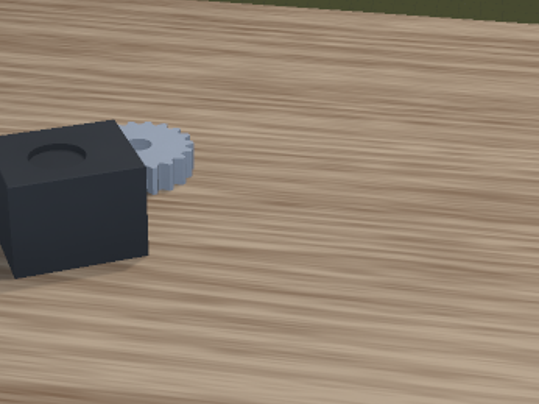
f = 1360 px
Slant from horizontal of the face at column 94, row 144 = 0 deg
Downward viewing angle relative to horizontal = 28 deg
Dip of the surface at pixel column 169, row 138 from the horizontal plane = 0 deg
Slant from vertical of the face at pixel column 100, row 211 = 0 deg
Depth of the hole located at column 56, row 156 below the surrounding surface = 3 mm
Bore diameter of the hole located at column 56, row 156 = 26 mm
